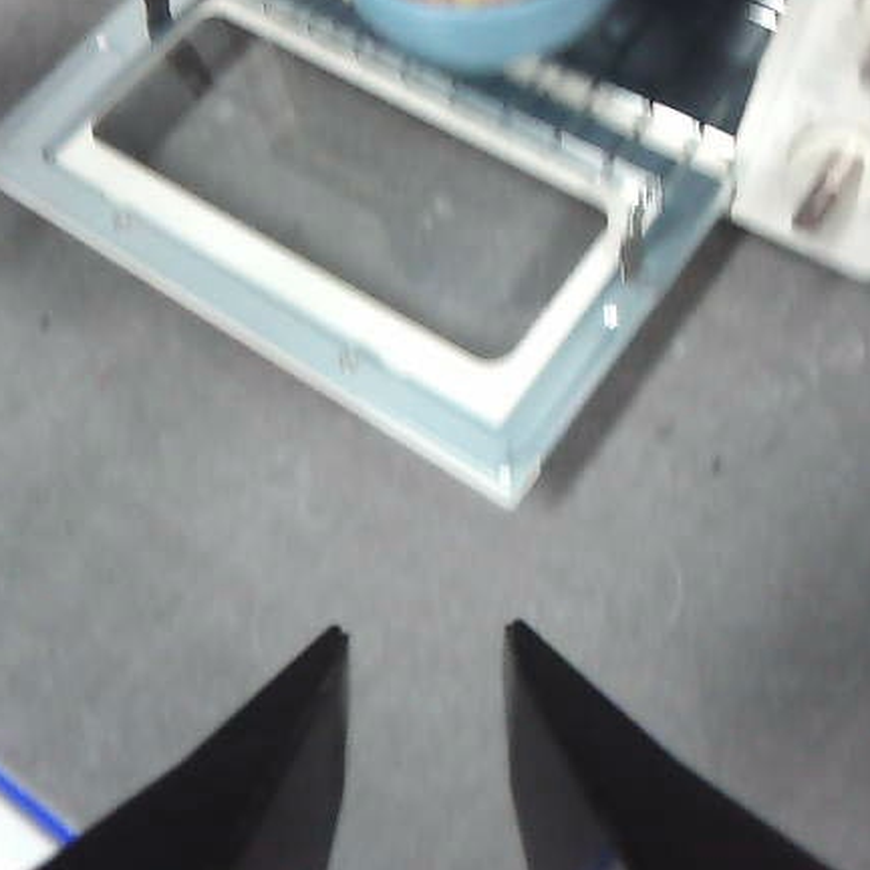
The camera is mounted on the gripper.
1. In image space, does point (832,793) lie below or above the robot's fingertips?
below
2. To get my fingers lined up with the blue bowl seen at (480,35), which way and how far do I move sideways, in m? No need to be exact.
right by 0.02m
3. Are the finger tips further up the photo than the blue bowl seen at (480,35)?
no
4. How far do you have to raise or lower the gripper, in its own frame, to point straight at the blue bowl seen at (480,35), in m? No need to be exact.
up by 0.09m
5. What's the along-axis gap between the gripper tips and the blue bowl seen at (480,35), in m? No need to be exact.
0.23m
